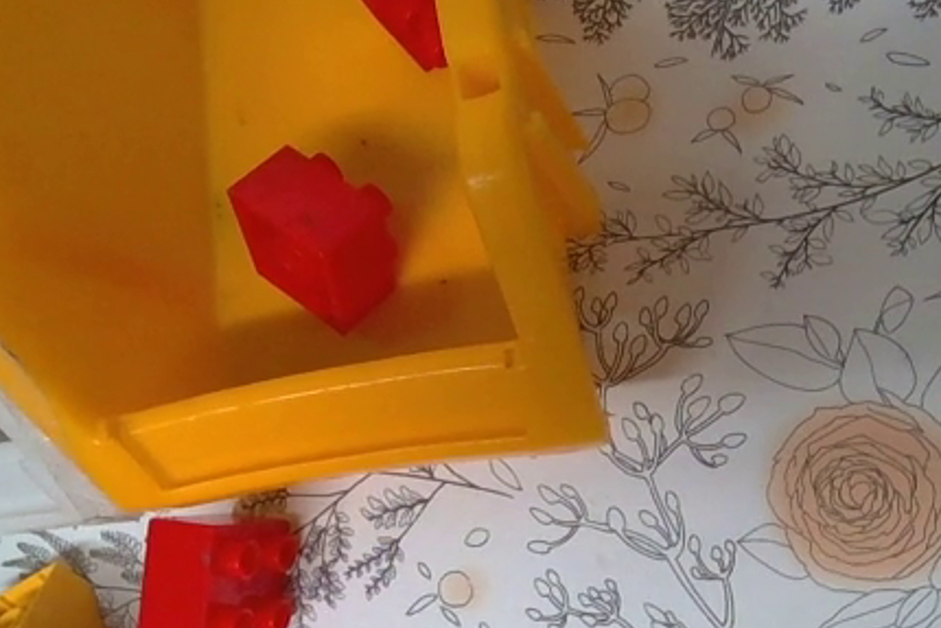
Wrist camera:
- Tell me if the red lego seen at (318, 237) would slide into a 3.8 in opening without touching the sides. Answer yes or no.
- Yes
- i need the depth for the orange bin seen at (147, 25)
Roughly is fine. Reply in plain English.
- It's about 9 in away.
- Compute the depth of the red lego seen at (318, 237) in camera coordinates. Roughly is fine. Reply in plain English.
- 7 in or so.
